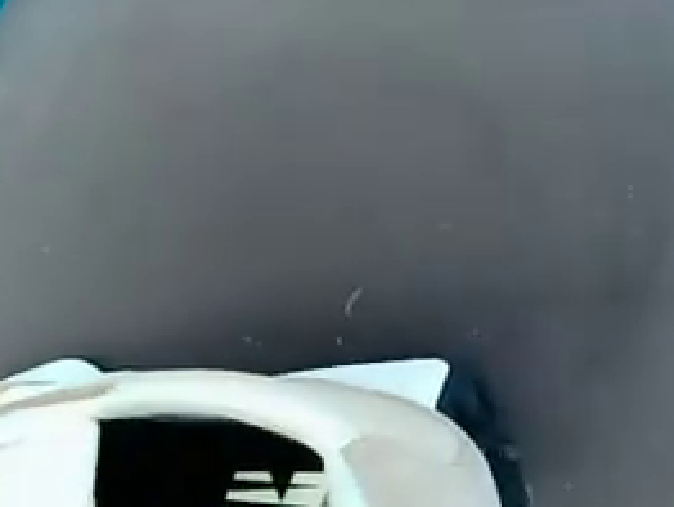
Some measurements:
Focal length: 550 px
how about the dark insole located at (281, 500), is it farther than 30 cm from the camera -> no
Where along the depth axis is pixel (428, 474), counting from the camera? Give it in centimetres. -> Pixel (428, 474) sits about 9.6 cm away.
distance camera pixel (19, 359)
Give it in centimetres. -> I'd say 22.8 cm.
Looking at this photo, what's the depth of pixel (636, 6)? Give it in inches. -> Around 8.6 in.
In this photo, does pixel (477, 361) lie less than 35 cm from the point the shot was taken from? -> yes
